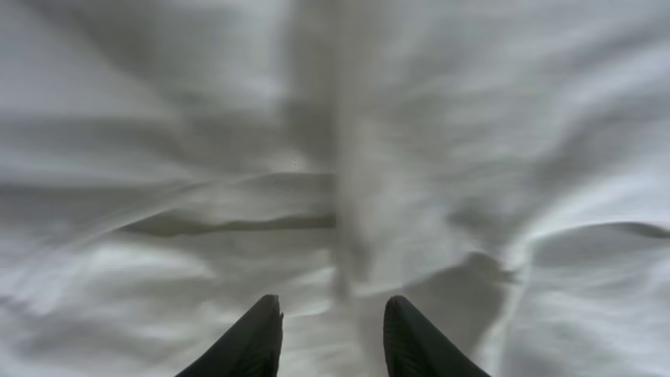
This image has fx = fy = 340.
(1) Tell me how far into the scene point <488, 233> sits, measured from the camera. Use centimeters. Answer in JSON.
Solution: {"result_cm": 13.5}
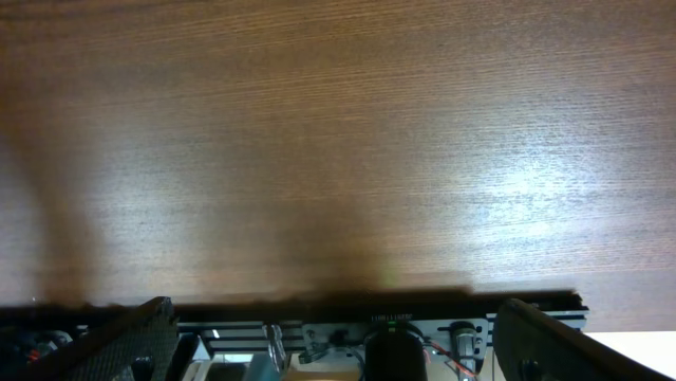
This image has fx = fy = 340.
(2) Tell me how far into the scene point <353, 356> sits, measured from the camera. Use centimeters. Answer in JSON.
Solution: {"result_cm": 38.3}
